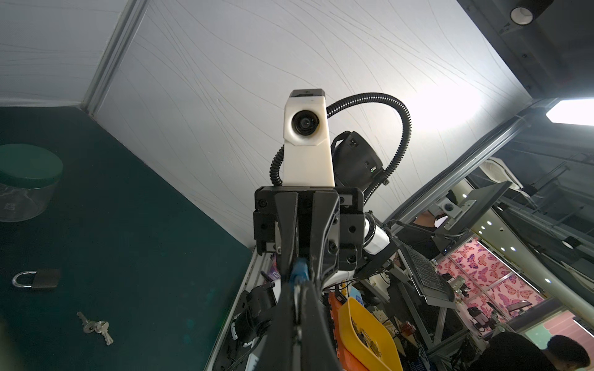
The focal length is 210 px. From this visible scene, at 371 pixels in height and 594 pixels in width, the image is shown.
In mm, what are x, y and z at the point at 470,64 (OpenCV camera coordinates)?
(497, -298, 583)

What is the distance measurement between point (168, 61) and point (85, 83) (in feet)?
0.88

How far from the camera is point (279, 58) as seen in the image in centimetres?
62.5

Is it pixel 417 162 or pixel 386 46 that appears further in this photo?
pixel 417 162

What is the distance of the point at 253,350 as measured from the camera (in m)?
0.51

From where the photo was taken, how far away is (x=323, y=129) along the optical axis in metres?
0.16

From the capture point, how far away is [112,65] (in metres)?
0.66

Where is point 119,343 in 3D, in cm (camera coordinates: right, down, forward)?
(-30.2, 27.1, 36.3)

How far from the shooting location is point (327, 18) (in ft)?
1.92

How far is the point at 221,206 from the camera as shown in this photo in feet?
2.56

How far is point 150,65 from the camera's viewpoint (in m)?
0.67

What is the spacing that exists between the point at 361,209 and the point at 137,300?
0.49m

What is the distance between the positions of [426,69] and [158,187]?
0.88 meters

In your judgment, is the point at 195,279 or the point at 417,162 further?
the point at 417,162

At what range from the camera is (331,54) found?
0.61 meters

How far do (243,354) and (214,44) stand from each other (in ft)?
2.57

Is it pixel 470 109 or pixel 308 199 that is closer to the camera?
pixel 308 199
